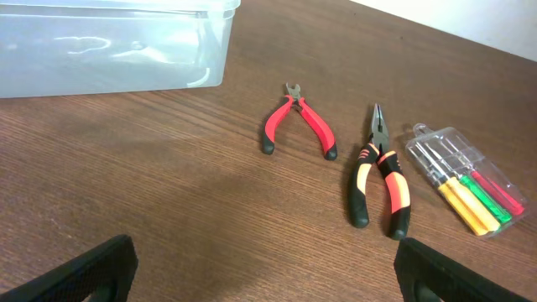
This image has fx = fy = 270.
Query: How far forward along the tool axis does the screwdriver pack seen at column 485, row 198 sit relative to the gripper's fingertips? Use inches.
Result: 5.5
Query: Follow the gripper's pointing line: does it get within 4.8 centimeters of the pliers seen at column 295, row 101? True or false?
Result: true
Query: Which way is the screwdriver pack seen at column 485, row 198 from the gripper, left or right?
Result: right
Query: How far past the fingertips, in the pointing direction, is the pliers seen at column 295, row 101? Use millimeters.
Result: 233
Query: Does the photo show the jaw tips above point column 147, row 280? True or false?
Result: true
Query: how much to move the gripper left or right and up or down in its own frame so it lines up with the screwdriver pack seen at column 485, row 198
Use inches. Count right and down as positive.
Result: (8.1, 3.0)
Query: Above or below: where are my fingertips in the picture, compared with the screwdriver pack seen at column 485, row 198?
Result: below
